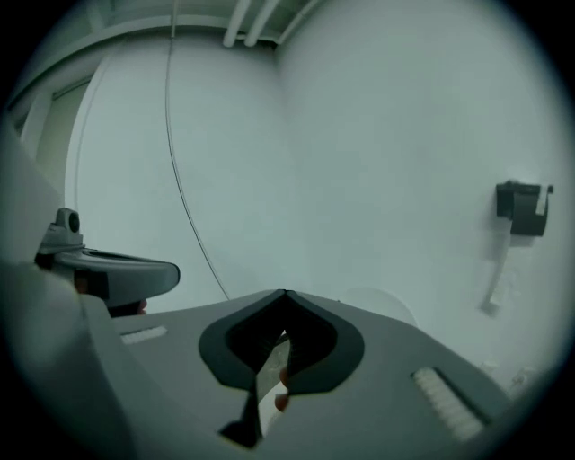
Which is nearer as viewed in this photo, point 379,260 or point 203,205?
point 379,260

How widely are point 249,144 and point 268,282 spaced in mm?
887

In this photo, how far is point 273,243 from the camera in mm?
864

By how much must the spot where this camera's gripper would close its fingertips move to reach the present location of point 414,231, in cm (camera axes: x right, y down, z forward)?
(48.7, -4.0, 30.4)

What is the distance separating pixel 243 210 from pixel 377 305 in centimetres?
74.4

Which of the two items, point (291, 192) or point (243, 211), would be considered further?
point (291, 192)

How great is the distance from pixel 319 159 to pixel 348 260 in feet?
1.976

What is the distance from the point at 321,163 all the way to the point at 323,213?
0.949 feet

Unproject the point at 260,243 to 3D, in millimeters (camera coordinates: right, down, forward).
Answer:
(-172, 98, 820)

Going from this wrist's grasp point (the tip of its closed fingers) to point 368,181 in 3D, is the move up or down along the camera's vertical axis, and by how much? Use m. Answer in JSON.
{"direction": "up", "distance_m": 0.260}

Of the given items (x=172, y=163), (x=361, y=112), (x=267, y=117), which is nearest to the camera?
(x=361, y=112)

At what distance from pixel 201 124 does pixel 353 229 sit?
1.009 meters

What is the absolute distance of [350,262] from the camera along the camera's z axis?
0.699m

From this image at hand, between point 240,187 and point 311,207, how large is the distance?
0.454 meters

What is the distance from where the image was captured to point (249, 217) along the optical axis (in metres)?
0.771

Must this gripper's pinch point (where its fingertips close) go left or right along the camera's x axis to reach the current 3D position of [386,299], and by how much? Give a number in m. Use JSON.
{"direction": "right", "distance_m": 0.275}

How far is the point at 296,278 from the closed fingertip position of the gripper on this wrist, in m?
0.934

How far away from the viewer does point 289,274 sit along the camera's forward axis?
947 mm

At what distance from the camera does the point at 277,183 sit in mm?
850

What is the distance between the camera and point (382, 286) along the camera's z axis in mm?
560

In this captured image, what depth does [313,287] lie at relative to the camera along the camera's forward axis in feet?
3.394

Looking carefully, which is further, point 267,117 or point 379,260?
point 267,117

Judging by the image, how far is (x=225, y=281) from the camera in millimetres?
713

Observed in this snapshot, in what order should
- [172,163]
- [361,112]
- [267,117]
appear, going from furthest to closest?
[267,117], [172,163], [361,112]

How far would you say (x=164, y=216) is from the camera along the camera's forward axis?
0.534 metres

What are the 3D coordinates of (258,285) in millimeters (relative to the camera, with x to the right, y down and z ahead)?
(-198, 368, 823)

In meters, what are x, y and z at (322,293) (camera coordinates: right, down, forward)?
(0.249, 0.493, 0.952)
